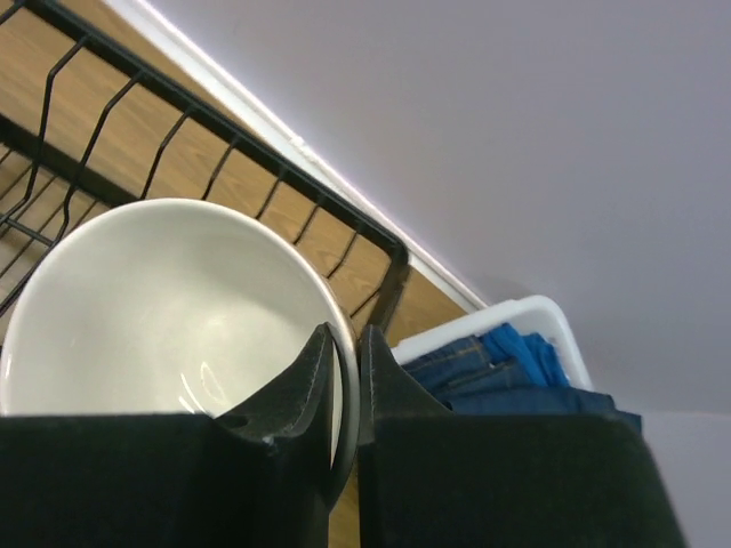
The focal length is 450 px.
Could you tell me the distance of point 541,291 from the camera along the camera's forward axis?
50.7 centimetres

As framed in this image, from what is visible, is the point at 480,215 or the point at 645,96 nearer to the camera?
the point at 645,96

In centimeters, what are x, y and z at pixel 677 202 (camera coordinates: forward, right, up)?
(34.5, 24.1, 5.7)

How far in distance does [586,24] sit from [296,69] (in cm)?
25.8

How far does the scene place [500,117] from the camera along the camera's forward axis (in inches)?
14.30

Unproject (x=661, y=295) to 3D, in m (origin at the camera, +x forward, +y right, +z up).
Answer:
(0.426, 0.282, -0.018)

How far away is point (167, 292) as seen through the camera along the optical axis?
16.9 cm

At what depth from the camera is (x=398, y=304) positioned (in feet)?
0.737

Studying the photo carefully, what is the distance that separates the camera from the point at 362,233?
0.753ft

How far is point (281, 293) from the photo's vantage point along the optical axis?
0.549 feet

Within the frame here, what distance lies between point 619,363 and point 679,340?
92 mm

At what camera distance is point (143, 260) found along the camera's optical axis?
15.8 cm

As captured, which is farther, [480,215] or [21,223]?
[480,215]

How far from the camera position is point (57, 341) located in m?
0.146

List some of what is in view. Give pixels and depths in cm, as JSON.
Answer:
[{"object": "white bowl", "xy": [149, 308], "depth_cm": 16.8}]

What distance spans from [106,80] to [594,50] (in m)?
0.420

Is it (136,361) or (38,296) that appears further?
(136,361)

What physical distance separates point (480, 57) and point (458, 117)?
0.187 feet
